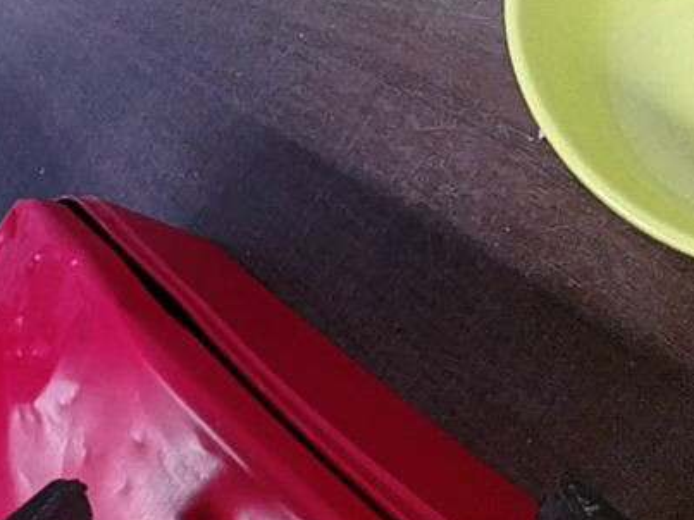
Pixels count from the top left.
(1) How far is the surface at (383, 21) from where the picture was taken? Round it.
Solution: 19 cm.
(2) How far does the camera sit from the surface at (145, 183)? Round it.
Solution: 24 cm.
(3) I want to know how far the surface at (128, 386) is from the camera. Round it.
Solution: 12 cm.
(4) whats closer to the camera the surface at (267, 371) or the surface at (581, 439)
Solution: The surface at (267, 371).
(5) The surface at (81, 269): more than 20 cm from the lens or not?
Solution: No.
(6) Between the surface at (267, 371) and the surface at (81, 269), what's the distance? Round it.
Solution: 5 cm.
